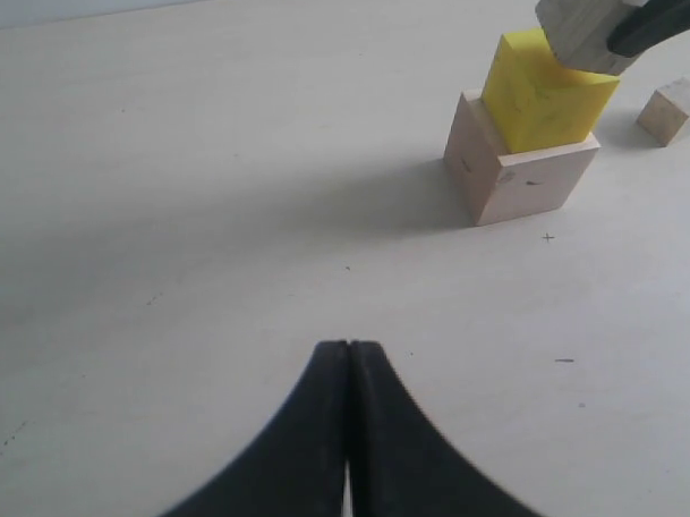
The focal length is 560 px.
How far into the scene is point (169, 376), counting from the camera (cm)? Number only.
39
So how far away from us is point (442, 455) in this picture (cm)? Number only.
8
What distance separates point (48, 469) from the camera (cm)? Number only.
36
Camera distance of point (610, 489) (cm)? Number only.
36
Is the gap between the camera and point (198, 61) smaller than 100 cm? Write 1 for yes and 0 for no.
1
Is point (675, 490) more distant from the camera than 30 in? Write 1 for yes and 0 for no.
0
